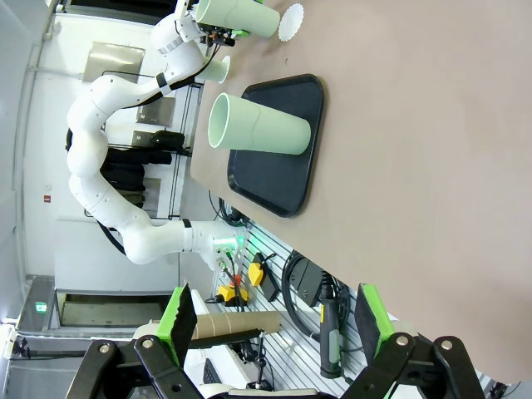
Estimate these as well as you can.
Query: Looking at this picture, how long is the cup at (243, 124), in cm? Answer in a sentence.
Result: The longest side of the cup at (243, 124) is approximately 17.1 centimetres.
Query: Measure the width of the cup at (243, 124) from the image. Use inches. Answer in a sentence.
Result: From the image, the width of the cup at (243, 124) is estimated at 2.8 inches.
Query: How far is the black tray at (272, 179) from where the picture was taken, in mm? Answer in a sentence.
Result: The z-distance from the camera to the black tray at (272, 179) is 610 millimetres.
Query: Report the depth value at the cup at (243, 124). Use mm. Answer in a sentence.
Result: The cup at (243, 124) lies at roughly 431 millimetres from the camera.
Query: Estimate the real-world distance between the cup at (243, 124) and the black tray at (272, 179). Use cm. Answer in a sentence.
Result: Taking depth into account, the cup at (243, 124) and the black tray at (272, 179) are 19.6 centimetres apart.
